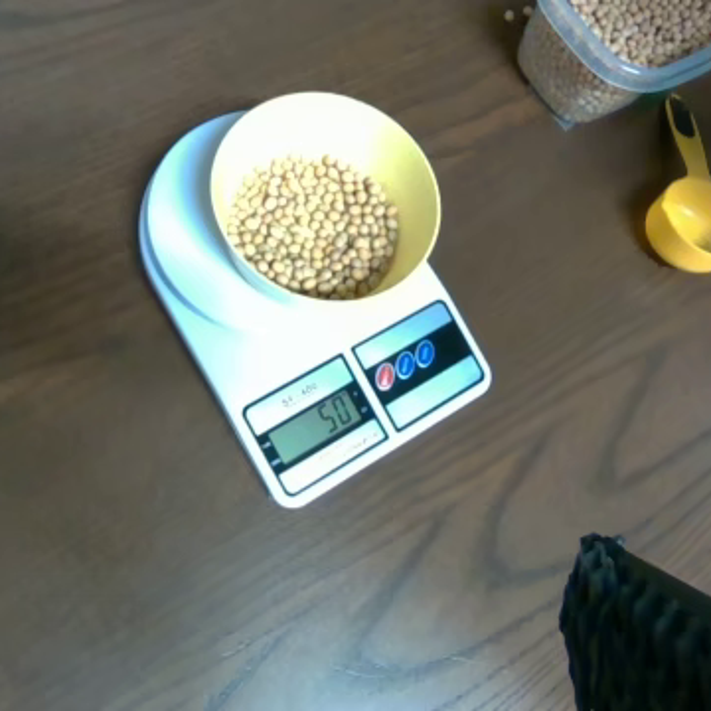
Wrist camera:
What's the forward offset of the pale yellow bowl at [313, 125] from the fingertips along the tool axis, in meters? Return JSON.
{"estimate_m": 0.305}
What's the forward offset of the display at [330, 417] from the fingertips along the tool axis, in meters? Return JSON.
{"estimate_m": 0.238}
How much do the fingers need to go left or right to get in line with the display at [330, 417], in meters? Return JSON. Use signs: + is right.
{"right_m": 0.033}
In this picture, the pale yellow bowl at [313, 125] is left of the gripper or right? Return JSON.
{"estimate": "right"}
